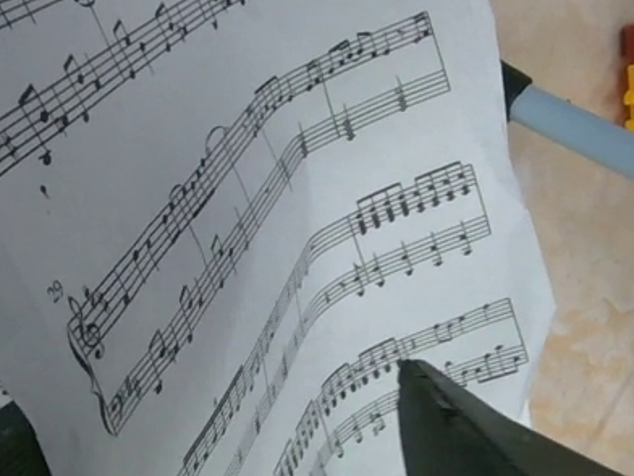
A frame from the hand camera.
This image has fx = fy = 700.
> hey which is further back, the point at (x=283, y=55) or the point at (x=526, y=39)
The point at (x=526, y=39).
> Is the gap between the camera and the point at (x=322, y=193) smaller than 0.1 meters?
No.
> Pick the farther one: the point at (x=500, y=297) or the point at (x=550, y=154).
The point at (x=550, y=154).
> How far is the point at (x=283, y=55) located from the point at (x=348, y=60)? Roughly is fine.
0.02 meters.
> Estimate the distance from the camera to the point at (x=348, y=60). Roughly is fine.
0.22 meters.
> Give the depth of the point at (x=549, y=187) relative to the camera. Roughly is fine.
0.30 meters.
